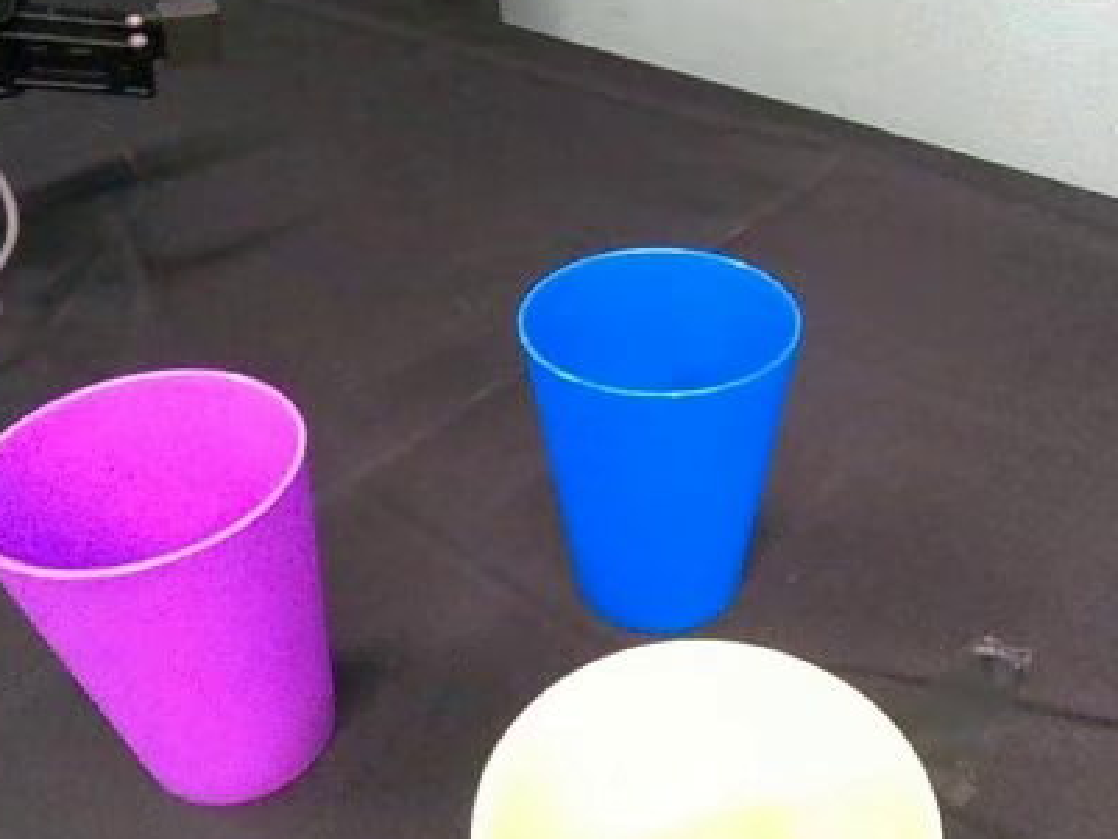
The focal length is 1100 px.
Looking at the picture, what's the actual width of the purple cup near (135, 511)?
1: 15 millimeters
2: 30 millimeters
3: 59 millimeters
Answer: 3
Roughly how long would you say the purple cup near (135, 511) is?
1: 90 millimeters
2: 51 millimeters
Answer: 1
Which object, the yellow-green cup near (712, 832) or the purple cup near (135, 511), has more distance to the camera?
1: the yellow-green cup
2: the purple cup
Answer: 2
